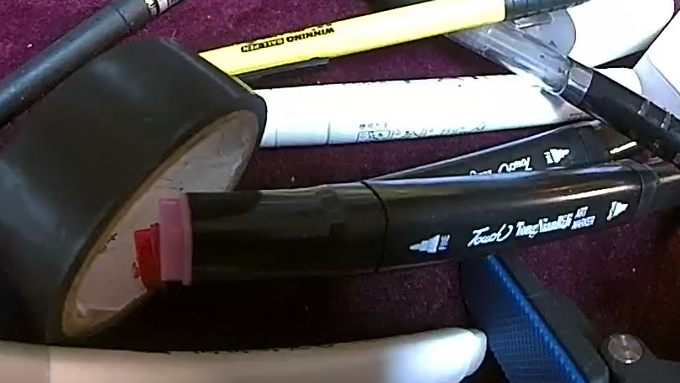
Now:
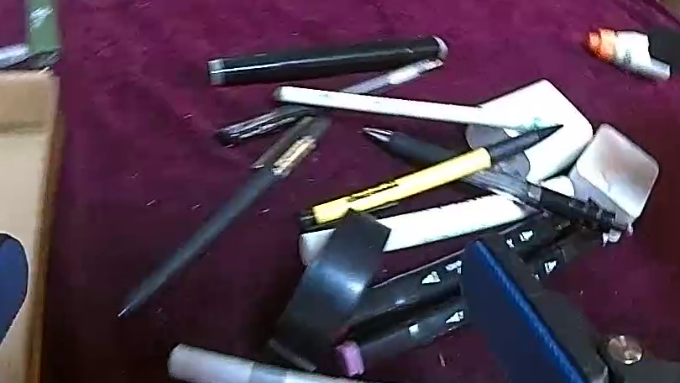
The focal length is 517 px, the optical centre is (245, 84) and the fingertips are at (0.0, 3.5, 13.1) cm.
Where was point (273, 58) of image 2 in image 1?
out of view
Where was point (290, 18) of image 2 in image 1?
out of view
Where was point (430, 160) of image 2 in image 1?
out of view
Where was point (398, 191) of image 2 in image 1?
[334, 42]
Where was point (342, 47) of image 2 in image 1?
out of view
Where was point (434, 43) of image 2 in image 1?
out of view
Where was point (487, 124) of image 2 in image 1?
out of view
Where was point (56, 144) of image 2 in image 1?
out of view
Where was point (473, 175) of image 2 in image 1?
[473, 32]
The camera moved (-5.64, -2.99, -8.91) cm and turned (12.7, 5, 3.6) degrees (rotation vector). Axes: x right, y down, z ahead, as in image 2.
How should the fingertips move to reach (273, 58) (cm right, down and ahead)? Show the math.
Same point in image 1: out of view, so can't triangulate
Estimated depth ≈ 28.8 cm
Right of the camera = (x - centre x) × depth / focal length = (273 - 245) × 28.8 / 517 = 1.6 cm
Down from the camera = (y - centre y) × depth / focal length = (58 - 84) × 28.8 / 517 = -1.4 cm
From the fingertips = (right, down, depth) - fingertips = (1.6, -1.4, 28.8) - (0.0, 3.5, 13.1) = (1.6, -4.9, 15.7) cm
Between the fingers? no
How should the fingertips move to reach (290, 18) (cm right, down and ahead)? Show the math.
Same point in image 1: out of view, so can't triangulate
Estimated depth ≈ 34.2 cm
Right of the camera ≈ 3.1 cm
Down from the camera ≈ -4.5 cm
From the fingertips = (right, down, depth) - fingertips = (3.1, -4.5, 34.2) - (0.0, 3.5, 13.1) = (3.1, -8.0, 21.1) cm
Between the fingers? no
